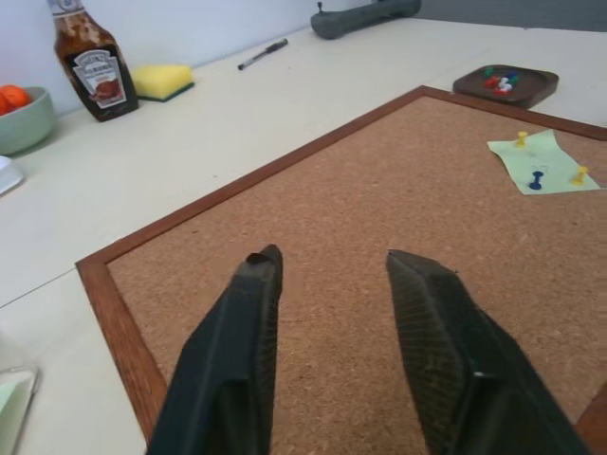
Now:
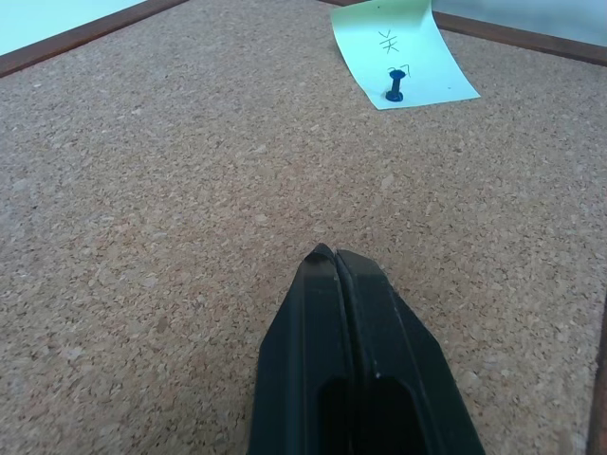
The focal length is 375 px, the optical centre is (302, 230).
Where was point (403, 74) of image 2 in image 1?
[542, 174]
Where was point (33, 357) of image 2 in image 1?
[349, 291]
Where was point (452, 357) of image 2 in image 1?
[549, 324]
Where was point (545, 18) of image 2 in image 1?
out of view
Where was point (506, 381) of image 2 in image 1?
[578, 338]
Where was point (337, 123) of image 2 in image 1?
[494, 201]
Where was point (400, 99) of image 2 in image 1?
[539, 188]
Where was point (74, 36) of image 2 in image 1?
[331, 137]
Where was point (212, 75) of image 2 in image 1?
[415, 165]
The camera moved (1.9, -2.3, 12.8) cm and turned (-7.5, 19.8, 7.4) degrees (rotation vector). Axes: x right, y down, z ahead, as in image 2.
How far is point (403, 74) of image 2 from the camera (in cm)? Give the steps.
Match in image 1: (542, 174)
Lens distortion: small
Corrected for the turn = (542, 174) rotated by (7.5, -19.8, -7.4) degrees = (381, 114)
Disparity in y = 114 − 74 = 40 px
Pixels from centre = 114 − 230 = -116 px
Depth = (focal length × move down − pixels from centre × move ahead) / disparity = (375 × (-2.3) − (-116) × 12.8) / 40 = (-862.5 − (-1484.8)) / 40 = 622.3 / 40 = 15.6 cm
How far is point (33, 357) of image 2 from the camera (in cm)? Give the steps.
Match in image 1: (349, 291)
Lens distortion: small
Corrected for the turn = (349, 291) rotated by (7.5, -19.8, -7.4) degrees = (223, 243)
Disparity in x = 223 − 33 = 190 px
Pixels from centre = 223 − 302 = -79 px
Depth = (focal length × move right − pixels from centre × move ahead) / disparity = (375 × 1.9 − (-79) × 12.8) / 190 = (712.5 − (-1011.2)) / 190 = 1723.7 / 190 = 9.1 cm
